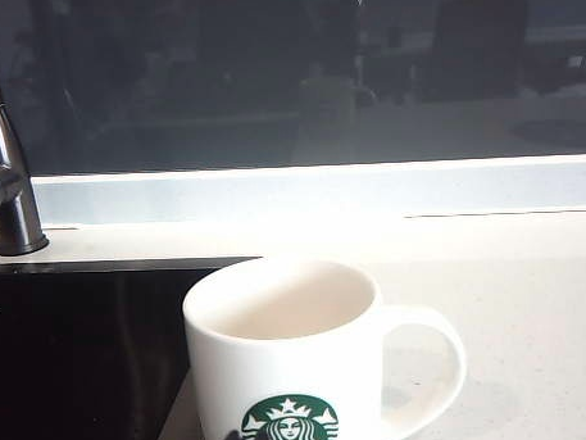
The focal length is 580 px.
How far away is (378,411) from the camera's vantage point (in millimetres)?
259

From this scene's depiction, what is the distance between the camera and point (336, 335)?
0.22 meters

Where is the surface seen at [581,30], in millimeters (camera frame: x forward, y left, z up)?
(562, -278, 183)

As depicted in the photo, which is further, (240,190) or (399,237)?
(240,190)

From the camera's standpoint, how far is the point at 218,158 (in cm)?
63.2

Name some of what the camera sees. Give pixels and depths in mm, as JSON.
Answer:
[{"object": "sink", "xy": [31, 359], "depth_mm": 546}]

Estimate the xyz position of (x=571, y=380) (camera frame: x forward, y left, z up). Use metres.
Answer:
(0.326, -0.157, -0.091)

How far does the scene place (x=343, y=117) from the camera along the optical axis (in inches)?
23.95

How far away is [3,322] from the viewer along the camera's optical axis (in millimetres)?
537

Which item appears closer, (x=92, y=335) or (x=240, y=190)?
(x=92, y=335)

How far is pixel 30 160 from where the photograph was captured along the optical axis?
2.115ft

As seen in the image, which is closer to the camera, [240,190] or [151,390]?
[151,390]

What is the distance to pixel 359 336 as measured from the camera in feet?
0.76

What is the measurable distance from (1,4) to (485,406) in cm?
57.3

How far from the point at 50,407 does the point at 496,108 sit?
20.75 inches

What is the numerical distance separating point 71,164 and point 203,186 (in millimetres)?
149

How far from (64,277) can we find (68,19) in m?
0.26

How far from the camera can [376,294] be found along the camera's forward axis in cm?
24.7
